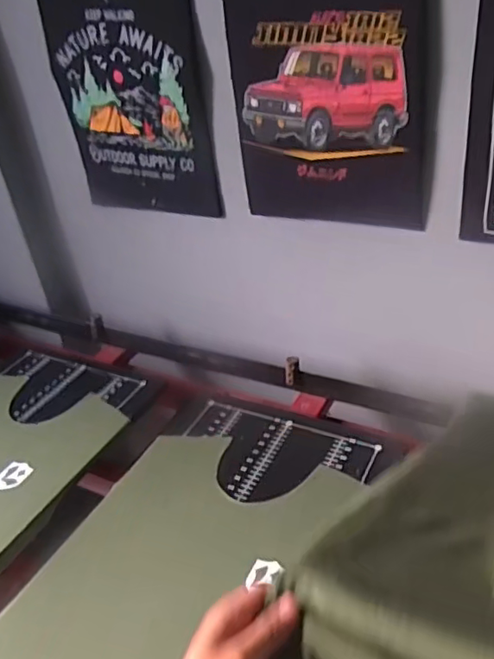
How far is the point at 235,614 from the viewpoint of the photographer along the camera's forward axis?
1.353 ft

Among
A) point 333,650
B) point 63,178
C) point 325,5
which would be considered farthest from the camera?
point 63,178

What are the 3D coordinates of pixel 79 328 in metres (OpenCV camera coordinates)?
(-0.411, -0.003, 1.447)

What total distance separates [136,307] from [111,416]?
0.35 metres

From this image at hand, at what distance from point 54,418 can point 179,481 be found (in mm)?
315

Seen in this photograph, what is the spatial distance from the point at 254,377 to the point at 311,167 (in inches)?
16.65

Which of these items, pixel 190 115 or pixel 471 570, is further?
pixel 190 115

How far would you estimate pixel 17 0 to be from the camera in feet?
3.42

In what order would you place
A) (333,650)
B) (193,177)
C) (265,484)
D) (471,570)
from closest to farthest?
(333,650) → (471,570) → (265,484) → (193,177)

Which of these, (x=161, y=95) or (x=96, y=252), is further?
(x=96, y=252)

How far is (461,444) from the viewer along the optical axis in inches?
28.08

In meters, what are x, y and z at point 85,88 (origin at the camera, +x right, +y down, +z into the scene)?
(-0.283, -0.423, 1.020)

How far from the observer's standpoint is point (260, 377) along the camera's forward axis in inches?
44.04

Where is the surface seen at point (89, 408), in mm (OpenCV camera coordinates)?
(-293, 146, 1095)

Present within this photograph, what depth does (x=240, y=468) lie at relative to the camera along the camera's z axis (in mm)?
922

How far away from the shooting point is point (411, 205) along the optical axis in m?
0.87

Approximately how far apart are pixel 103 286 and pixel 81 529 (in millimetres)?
634

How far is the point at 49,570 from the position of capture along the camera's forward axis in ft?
2.65

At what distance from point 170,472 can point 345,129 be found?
1.926ft

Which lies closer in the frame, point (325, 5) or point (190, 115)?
point (325, 5)

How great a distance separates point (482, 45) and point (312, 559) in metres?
0.63

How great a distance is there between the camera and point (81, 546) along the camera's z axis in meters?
0.82

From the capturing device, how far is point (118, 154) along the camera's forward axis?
1.08 m
